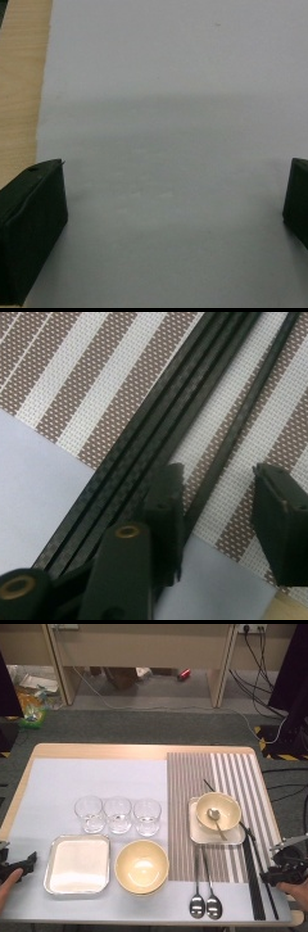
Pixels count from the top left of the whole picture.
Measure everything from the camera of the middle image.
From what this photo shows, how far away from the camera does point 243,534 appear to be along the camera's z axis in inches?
4.28

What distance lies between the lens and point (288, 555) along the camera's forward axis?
6.7 centimetres

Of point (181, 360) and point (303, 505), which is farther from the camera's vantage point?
point (181, 360)

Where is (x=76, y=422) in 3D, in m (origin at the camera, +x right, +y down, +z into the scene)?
(-0.033, -0.018, 0.126)

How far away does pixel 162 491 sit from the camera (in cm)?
7.9

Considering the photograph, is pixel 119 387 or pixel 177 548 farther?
pixel 119 387

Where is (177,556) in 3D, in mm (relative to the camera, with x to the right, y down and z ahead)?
(7, 25, 77)

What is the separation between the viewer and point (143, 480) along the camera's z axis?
0.375 ft

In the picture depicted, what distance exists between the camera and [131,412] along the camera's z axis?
12.1cm

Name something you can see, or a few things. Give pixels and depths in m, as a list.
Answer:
- single black chopstick (243, 419): 0.111 m

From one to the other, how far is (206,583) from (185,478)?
4.3cm

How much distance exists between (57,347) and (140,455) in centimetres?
6.3

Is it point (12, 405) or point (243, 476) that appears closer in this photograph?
point (243, 476)

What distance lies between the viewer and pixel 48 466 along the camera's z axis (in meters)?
0.13

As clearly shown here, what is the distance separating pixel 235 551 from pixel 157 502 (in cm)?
5.3

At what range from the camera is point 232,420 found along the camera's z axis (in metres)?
0.11

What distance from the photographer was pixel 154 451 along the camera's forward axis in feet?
0.37

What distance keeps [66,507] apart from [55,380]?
0.06 m
